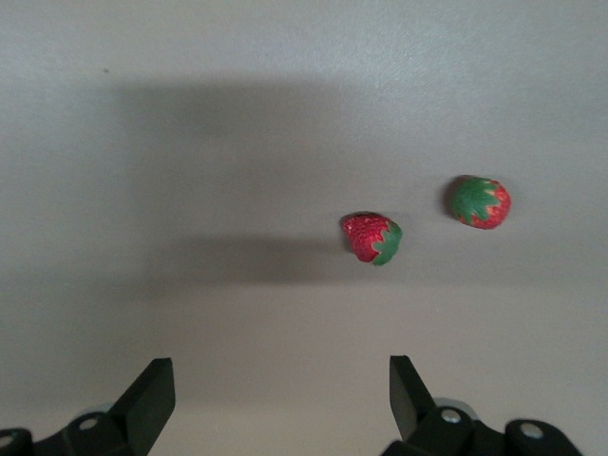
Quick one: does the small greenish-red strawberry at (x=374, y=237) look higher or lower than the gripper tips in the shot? higher
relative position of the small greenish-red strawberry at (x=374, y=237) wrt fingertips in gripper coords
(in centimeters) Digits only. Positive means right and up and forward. (5.1, 4.9, 5.7)
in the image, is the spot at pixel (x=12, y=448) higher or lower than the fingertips lower
